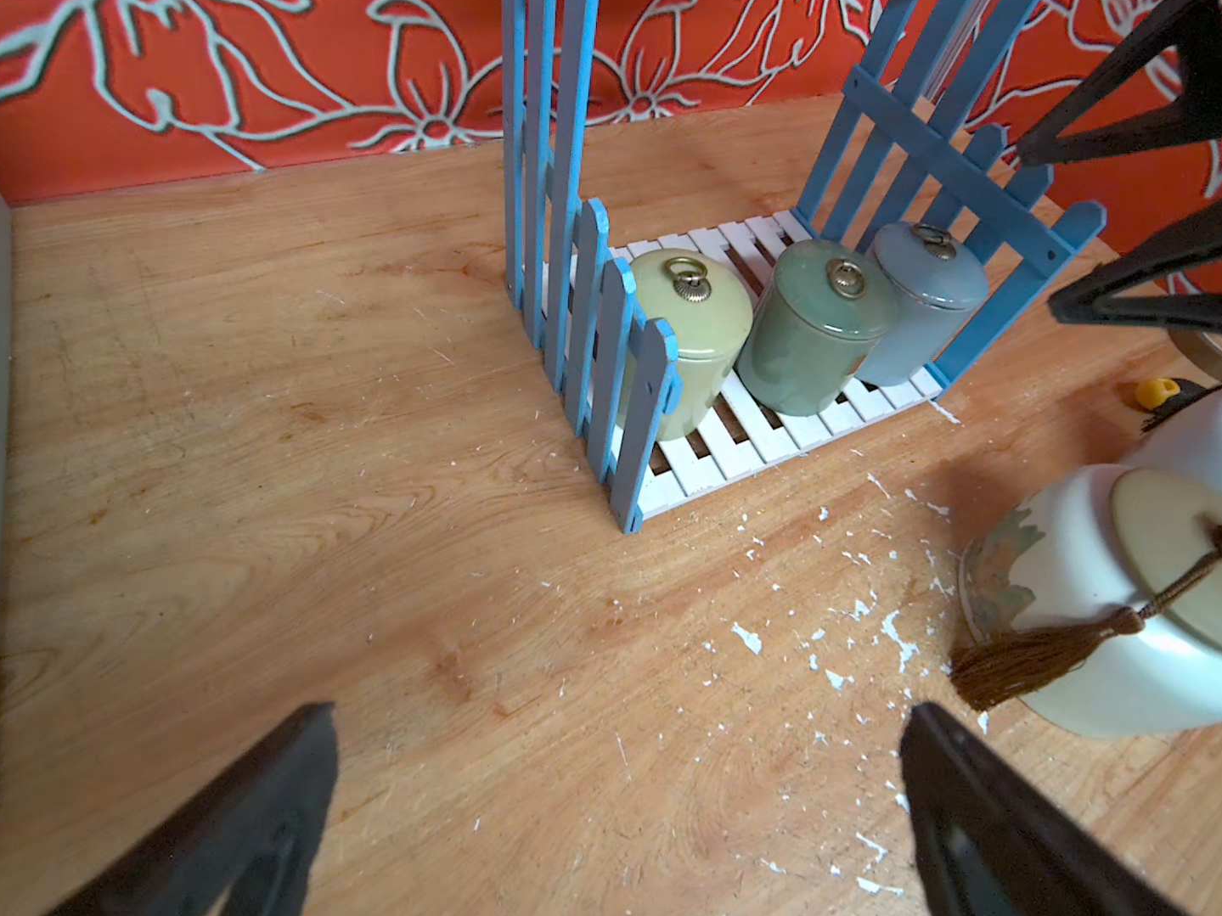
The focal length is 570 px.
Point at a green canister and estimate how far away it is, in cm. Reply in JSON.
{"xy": [826, 313], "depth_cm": 34.2}
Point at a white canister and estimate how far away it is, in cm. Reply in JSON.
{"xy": [1104, 536], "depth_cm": 29.4}
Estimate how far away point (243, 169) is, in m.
0.496
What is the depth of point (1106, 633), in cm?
27.7
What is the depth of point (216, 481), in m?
0.332
